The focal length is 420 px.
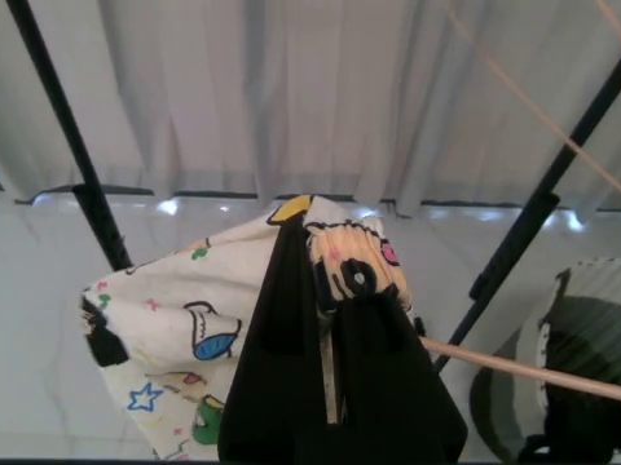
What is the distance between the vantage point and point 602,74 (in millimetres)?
1269

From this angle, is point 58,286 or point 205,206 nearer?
point 58,286

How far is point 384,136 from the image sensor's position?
1.428 metres

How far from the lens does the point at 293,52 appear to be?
1263 millimetres

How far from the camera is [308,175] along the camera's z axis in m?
1.608

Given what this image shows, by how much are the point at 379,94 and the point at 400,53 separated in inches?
5.82

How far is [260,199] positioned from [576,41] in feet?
3.547

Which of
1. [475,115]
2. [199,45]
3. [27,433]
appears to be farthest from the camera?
[475,115]

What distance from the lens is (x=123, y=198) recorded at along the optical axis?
5.235ft

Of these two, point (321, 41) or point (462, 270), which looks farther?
point (462, 270)

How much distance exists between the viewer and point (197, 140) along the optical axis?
1.484 metres

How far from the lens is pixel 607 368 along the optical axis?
3.681 feet

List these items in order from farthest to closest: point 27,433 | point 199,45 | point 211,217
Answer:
point 211,217
point 199,45
point 27,433

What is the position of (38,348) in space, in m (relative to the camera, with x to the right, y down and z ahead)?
(-0.812, 0.346, 1.185)

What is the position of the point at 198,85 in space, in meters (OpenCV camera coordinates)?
(-0.358, -0.472, 1.323)

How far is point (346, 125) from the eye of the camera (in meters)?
1.463

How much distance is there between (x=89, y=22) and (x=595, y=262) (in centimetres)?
141.3

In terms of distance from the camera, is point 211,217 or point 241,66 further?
point 211,217

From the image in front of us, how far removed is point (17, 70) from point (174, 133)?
511 mm

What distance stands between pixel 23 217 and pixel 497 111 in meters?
1.714

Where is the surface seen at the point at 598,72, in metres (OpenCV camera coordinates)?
(0.835, -0.466, 1.270)

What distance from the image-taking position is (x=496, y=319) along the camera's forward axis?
1.373m

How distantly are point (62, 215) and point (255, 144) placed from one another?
0.785 meters
